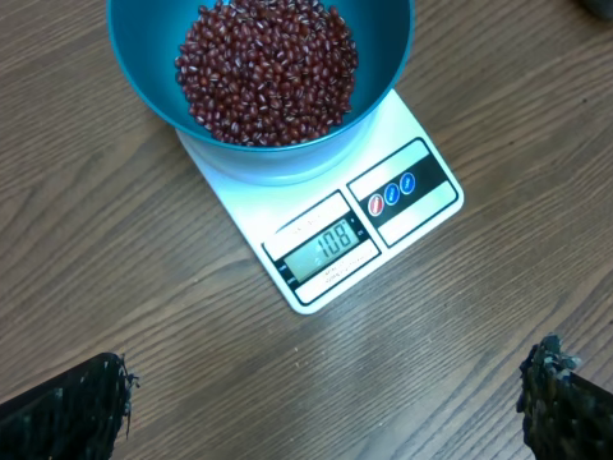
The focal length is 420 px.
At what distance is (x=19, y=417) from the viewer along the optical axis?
0.220 ft

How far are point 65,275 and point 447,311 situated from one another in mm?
278

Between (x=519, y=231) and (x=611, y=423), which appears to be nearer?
(x=611, y=423)

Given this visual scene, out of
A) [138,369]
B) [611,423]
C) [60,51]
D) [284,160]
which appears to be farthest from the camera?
[60,51]

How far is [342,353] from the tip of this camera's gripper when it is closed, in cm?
21.2

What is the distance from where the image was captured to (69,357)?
11.64 inches

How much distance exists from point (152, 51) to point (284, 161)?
4.08 inches

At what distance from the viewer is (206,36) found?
28.2 cm

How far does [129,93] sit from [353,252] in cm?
21.1

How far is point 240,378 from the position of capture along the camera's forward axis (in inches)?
11.60

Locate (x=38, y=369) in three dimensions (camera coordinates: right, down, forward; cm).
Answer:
(-18.4, 9.7, 29.4)

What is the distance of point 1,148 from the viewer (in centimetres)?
31.8

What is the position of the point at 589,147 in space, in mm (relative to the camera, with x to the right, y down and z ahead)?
(233, -68, 325)

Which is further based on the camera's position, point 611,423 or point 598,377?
point 598,377

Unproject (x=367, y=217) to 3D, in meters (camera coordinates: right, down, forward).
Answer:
(0.044, -0.009, 0.295)

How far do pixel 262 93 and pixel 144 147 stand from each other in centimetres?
10.8

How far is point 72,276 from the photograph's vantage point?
0.998ft

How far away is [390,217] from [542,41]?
21.1cm

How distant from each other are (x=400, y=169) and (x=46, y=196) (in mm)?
260

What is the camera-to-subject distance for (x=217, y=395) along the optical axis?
0.293m

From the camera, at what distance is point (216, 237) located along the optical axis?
1.017 ft

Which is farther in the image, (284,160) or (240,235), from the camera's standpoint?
(240,235)

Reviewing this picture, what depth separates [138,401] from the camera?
0.291m

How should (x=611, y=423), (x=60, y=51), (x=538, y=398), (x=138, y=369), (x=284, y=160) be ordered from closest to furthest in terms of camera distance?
(x=611, y=423)
(x=538, y=398)
(x=284, y=160)
(x=138, y=369)
(x=60, y=51)

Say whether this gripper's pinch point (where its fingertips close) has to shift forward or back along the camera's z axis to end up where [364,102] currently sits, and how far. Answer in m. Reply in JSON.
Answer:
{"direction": "forward", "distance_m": 0.168}

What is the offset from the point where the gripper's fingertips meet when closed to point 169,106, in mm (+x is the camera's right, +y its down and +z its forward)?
(-86, -108, 157)

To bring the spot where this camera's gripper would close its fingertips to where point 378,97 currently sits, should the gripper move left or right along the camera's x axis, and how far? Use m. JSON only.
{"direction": "right", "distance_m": 0.035}
